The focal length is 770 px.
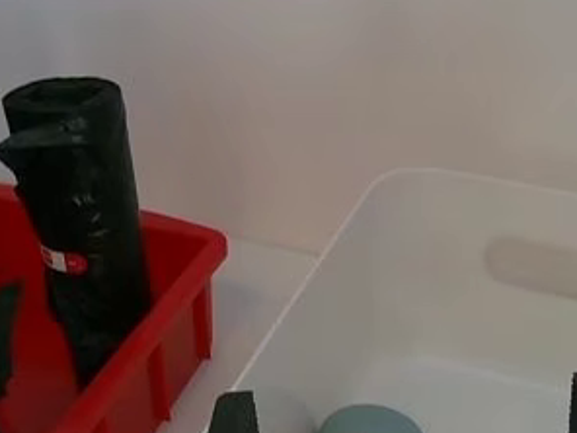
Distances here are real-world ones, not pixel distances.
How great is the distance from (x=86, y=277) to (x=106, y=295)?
0.013 m

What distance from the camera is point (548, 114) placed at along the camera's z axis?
40.3cm

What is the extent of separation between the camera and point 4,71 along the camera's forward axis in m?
0.540

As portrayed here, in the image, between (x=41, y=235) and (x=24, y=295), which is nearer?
(x=41, y=235)

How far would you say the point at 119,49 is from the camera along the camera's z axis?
0.495 metres

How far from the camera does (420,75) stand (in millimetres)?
422

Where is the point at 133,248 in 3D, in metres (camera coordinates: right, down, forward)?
(-0.070, 0.014, 0.367)

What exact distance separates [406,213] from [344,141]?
9.6 centimetres

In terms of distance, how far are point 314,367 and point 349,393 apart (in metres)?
0.068

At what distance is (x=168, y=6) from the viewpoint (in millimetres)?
466

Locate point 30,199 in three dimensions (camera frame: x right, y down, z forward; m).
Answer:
(-0.107, -0.008, 0.339)

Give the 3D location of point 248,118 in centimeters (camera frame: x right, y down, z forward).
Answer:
(-2.4, -6.2, 48.3)

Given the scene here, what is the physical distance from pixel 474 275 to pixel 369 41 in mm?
143

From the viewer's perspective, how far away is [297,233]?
1.692 ft

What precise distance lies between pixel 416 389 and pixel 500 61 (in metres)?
0.180

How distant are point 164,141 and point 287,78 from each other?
10.5cm

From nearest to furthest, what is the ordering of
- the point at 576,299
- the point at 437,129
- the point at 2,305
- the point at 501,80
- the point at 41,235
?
the point at 2,305 < the point at 41,235 < the point at 576,299 < the point at 501,80 < the point at 437,129

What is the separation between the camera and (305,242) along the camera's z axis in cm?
51.7

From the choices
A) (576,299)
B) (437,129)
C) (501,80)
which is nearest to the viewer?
(576,299)

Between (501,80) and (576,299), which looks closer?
(576,299)

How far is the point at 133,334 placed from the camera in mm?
349

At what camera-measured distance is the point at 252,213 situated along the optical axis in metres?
0.521
